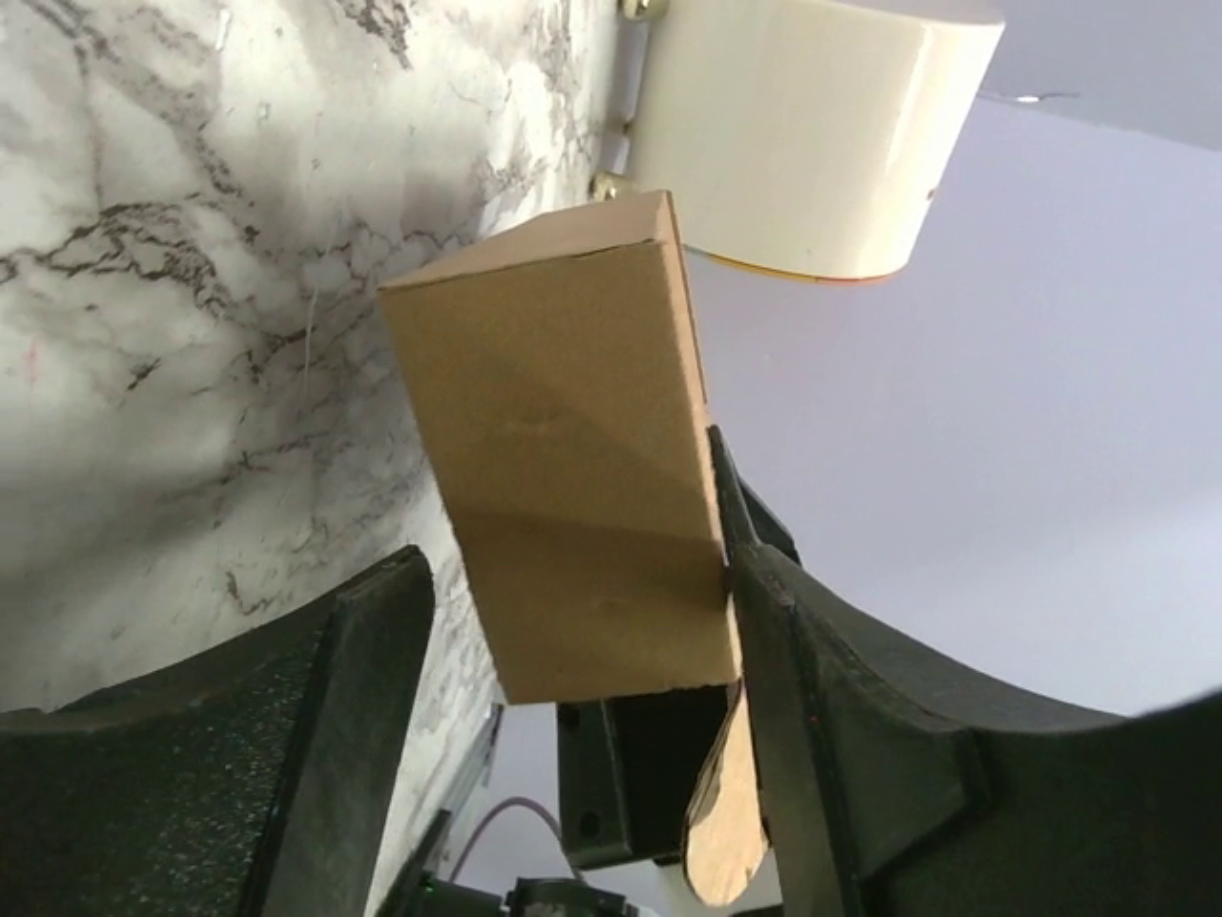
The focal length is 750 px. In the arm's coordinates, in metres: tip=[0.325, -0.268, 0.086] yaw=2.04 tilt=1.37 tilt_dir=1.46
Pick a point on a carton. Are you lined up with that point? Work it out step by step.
Carton: pixel (548, 352)
Spot straight below the gripper: (581, 561)
Offset right in the image ≈ 0.034 m (as if seen from straight overhead; perspective puts the point's pixel left of the landing spot)
Offset up in the image ≈ 0.024 m
Image right, in the arm's axes = (cos(yaw), sin(yaw)) = (cos(2.04), sin(2.04)) = (-0.452, 0.892)
Image up, in the arm's axes = (-sin(yaw), cos(yaw)) = (-0.892, -0.452)
Move = offset right × image right + offset up × image up = 0.034 × (-0.452, 0.892) + 0.024 × (-0.892, -0.452) = (-0.037, 0.019) m
Target = tip + move = (0.325, -0.268) + (-0.037, 0.019) = (0.288, -0.249) m
Length of the move = √((-0.037)² + 0.019²) = 0.042 m
Lined up (within 0.02 m)? 0.042 ≥ 0.02, so no
